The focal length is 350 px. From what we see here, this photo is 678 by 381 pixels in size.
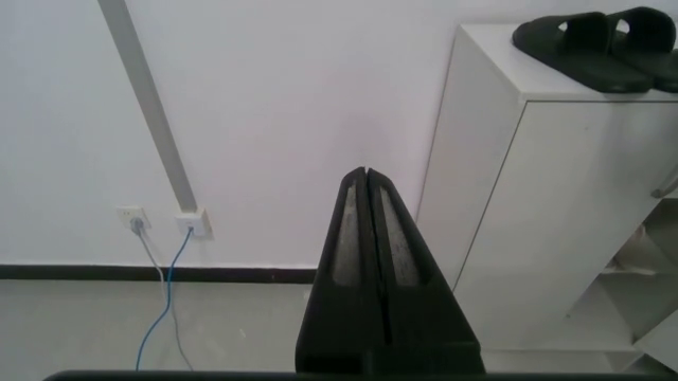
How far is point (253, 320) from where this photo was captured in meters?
0.847

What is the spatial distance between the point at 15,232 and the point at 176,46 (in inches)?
25.14

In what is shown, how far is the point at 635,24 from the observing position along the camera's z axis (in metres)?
0.399

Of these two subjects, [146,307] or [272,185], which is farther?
[146,307]

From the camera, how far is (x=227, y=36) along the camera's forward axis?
1.751 ft

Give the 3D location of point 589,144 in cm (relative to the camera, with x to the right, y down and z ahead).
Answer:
(28.0, -5.5, 37.9)

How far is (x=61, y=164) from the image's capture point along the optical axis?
2.213ft

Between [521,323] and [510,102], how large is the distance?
0.489 metres

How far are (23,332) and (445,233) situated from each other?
0.989 metres

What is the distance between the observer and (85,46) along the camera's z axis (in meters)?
0.535

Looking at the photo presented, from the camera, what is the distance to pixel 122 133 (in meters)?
0.633

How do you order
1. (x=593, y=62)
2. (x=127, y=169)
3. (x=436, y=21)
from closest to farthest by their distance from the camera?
1. (x=593, y=62)
2. (x=436, y=21)
3. (x=127, y=169)

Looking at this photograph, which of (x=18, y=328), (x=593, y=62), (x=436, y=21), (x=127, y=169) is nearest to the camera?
(x=593, y=62)

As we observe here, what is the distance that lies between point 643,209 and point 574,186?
12.1cm

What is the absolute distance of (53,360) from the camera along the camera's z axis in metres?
0.777

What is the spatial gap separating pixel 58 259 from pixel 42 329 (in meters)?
0.165

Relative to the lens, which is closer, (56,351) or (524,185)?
(524,185)

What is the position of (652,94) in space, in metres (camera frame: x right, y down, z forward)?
(0.318, -0.100, 0.345)

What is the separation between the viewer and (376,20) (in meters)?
0.527

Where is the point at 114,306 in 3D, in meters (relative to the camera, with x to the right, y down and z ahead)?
(-0.556, 0.281, 0.860)

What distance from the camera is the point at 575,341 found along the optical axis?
0.727 meters

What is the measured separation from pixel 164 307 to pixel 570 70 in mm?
938

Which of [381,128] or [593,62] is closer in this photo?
[593,62]
